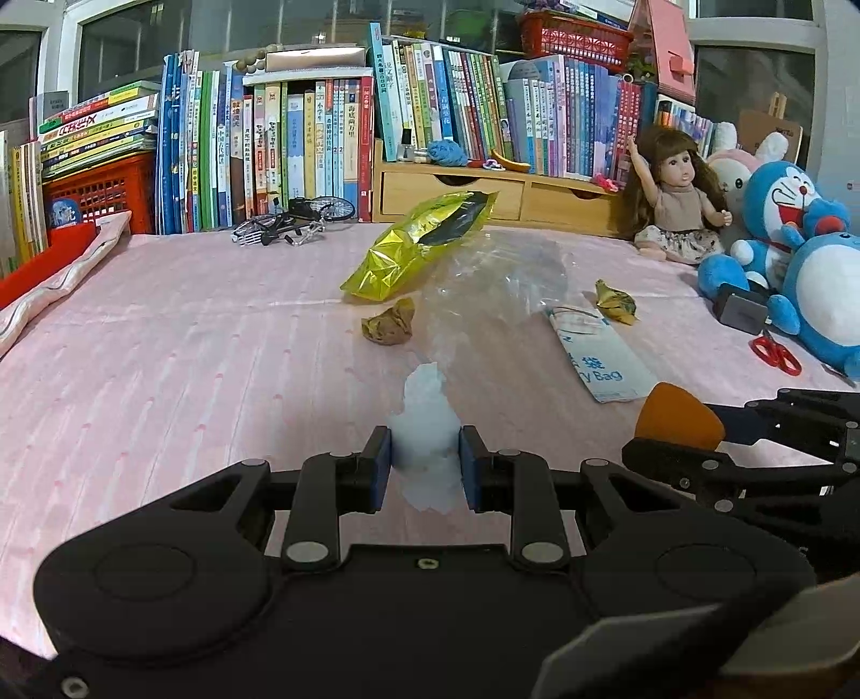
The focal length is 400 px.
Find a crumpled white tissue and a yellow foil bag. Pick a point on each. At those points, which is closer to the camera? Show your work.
Crumpled white tissue: at (425, 424), depth ≈ 13.6 cm
Yellow foil bag: at (420, 245), depth ≈ 31.2 cm
Compare the depths: 13.6 < 31.2
Closer: crumpled white tissue
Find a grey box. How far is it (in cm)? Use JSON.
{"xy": [741, 315], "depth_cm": 37.9}
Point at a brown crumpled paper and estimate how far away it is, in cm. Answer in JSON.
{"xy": [389, 322], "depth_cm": 29.2}
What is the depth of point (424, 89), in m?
0.579
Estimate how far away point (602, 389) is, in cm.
26.2
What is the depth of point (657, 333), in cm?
34.8
